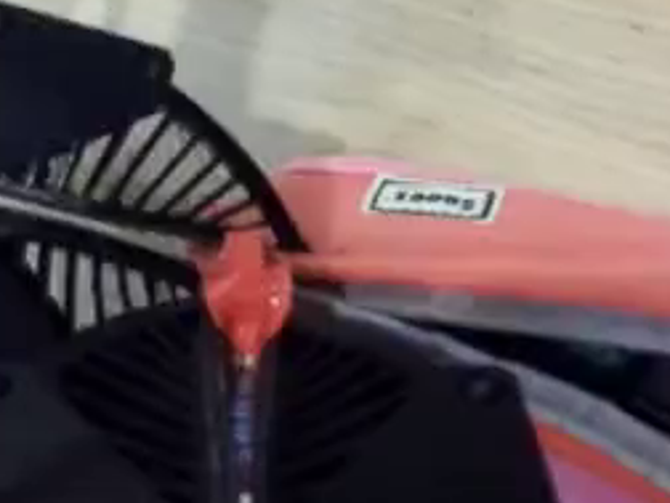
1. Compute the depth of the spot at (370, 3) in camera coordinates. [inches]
The camera is 13.0 in from the spot at (370, 3).
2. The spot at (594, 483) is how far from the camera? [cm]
26.2 cm from the camera.
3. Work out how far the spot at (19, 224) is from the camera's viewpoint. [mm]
It's about 209 mm away.
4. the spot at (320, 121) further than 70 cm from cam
no
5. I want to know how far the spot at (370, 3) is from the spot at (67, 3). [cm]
Roughly 11.6 cm.
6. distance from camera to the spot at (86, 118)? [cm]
I'd estimate 20.5 cm.
